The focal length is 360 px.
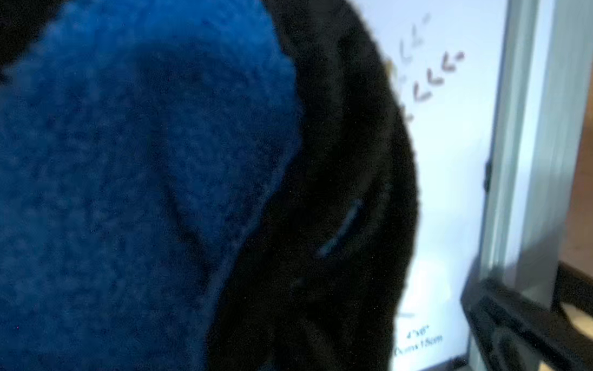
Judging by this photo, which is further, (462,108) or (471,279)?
(471,279)

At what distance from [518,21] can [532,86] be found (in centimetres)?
2.0

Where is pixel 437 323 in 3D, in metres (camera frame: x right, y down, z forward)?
(0.051, 0.046, 0.144)

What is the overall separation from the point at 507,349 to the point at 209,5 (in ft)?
0.452

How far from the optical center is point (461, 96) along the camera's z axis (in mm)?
119

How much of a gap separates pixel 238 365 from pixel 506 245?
0.348 feet

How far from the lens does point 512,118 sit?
4.96 inches

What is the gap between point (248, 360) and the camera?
0.075m

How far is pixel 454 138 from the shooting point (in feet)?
0.402

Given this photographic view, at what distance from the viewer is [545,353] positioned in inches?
4.82

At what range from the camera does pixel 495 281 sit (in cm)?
14.0

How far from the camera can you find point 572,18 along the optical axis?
12.3cm

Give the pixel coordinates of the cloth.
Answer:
[101, 164]

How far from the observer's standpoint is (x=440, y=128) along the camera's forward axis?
0.390 feet

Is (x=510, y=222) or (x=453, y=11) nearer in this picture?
(x=453, y=11)

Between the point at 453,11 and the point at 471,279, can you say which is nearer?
the point at 453,11

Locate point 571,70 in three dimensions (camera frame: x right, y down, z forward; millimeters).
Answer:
(91, -37, 128)

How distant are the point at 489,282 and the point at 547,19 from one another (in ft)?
0.277
